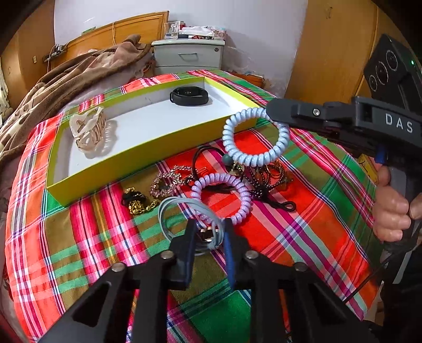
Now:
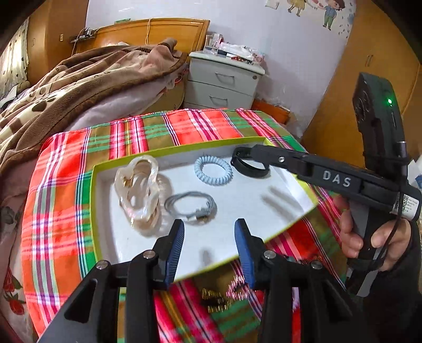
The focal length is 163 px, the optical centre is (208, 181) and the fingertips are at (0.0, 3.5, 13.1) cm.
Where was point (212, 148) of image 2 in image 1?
[154, 92]
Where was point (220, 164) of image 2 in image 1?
[162, 104]
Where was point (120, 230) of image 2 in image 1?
[74, 162]
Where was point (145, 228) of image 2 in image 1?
[89, 150]
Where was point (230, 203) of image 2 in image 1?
[164, 123]
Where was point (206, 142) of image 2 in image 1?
[145, 89]
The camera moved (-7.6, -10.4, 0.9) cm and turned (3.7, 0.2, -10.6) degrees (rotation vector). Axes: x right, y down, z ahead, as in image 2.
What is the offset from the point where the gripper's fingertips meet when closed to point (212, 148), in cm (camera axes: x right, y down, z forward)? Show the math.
Match in image 1: (154, 92)
Lens distortion: too large to triangulate
Depth by eye ≈ 24.2 cm
Right of the camera = (x − centre x) × depth / focal length = (212 − 208) × 24.2 / 163 = 0.6 cm
Down from the camera = (y − centre y) × depth / focal length = (148 − 181) × 24.2 / 163 = -4.9 cm
From the fingertips = (right, down, depth) − fingertips = (0.6, -4.9, 24.2) − (0.0, 3.5, 13.1) = (0.6, -8.4, 11.1) cm
If I closed now, would that point be between the fingertips? no
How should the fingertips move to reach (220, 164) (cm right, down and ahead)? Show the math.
Match in image 1: (162, 104)
Lens distortion: too large to triangulate
Depth by eye ≈ 24.5 cm
Right of the camera = (x − centre x) × depth / focal length = (220 − 208) × 24.5 / 163 = 1.8 cm
Down from the camera = (y − centre y) × depth / focal length = (164 − 181) × 24.5 / 163 = -2.6 cm
From the fingertips = (right, down, depth) − fingertips = (1.8, -2.6, 24.5) − (0.0, 3.5, 13.1) = (1.8, -6.1, 11.4) cm
If I closed now, would that point be between the fingertips? no
